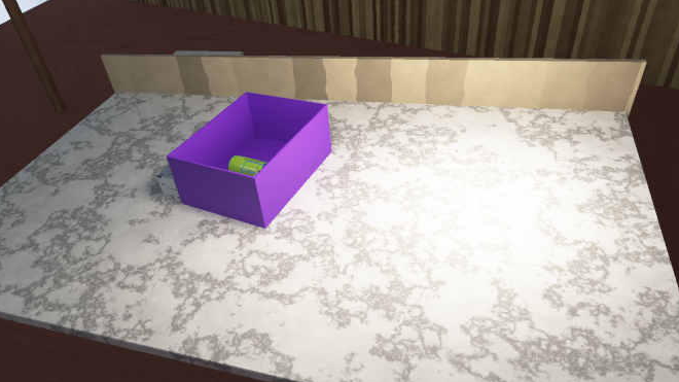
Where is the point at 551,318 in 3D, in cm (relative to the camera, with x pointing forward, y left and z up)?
(105.9, -43.4, -26.3)

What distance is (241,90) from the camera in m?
1.973

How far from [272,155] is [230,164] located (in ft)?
0.673

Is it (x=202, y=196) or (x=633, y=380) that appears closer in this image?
(x=633, y=380)

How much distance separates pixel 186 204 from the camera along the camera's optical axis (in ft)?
4.753

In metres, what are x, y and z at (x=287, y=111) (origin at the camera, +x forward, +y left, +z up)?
(1.598, 0.169, 0.254)

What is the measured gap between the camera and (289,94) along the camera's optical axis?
1.931 metres

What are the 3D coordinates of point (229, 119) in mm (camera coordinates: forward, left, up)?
(1577, 351, 228)

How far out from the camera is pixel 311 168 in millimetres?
1512

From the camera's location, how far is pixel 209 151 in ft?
4.973

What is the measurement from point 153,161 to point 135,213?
283mm

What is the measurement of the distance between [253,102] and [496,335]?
1.035m

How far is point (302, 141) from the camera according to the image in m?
1.428

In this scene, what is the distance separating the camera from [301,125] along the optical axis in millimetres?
1604

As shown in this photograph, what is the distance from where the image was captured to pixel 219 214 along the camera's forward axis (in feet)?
4.601

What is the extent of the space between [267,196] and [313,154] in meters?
0.250

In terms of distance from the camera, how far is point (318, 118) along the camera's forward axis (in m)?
1.485

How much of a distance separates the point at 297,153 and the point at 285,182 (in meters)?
0.093

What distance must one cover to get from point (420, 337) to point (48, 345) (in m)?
1.536
